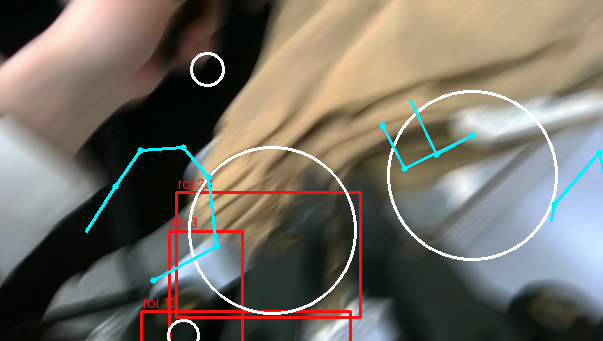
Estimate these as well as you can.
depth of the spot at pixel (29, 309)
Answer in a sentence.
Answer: In camera coordinates, the spot at pixel (29, 309) has a depth of 1138 mm.
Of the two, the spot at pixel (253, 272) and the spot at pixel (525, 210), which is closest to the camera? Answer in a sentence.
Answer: Between the spot at pixel (253, 272) and the spot at pixel (525, 210), the one that comes first in depth is the spot at pixel (253, 272).
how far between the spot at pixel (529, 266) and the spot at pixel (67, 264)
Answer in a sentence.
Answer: The spot at pixel (67, 264) lies at a distance from the spot at pixel (529, 266) of about 1407 mm.
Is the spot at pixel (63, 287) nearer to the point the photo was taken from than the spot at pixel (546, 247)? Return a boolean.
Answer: False
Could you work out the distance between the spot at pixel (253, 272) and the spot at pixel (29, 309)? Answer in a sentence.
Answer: In the real scene, the spot at pixel (253, 272) and the spot at pixel (29, 309) are separated by 1547 mm, point to point.
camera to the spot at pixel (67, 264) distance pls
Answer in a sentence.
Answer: The depth at the spot at pixel (67, 264) is 1136 mm.
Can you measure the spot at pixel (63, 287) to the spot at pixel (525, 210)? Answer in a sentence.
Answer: The spot at pixel (63, 287) and the spot at pixel (525, 210) sit about 1564 mm from each other.
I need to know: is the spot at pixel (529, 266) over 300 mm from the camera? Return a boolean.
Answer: False
